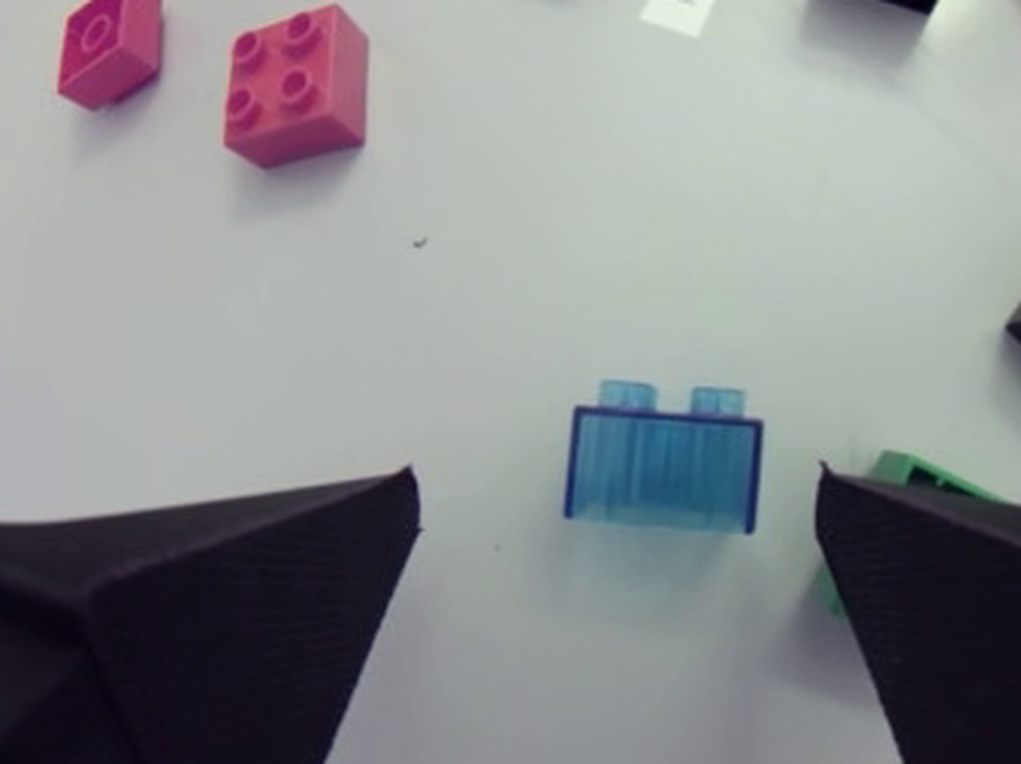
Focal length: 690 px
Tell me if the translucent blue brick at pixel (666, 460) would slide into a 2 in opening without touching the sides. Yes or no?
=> yes
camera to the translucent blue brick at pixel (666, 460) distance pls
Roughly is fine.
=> approximately 11 cm
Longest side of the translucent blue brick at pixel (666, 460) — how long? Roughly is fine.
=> approximately 3 cm
